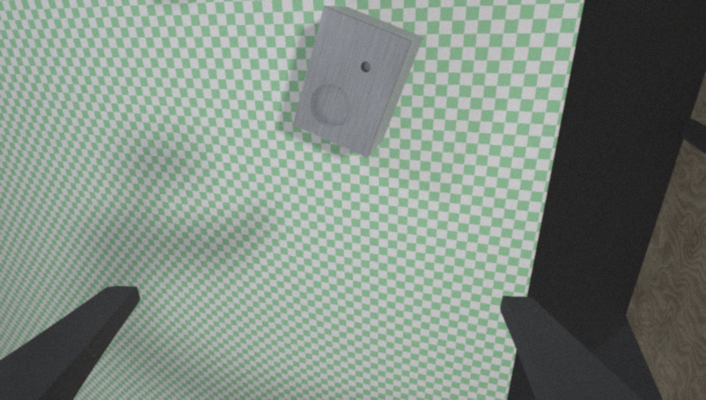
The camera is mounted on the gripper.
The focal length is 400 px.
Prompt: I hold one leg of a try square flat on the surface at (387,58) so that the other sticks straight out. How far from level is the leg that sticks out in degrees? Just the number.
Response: 90

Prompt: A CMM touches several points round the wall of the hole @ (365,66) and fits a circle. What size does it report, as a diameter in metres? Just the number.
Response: 0.008

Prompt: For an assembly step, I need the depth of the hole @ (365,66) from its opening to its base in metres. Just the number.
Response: 0.009

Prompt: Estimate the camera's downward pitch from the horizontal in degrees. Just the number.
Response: 60

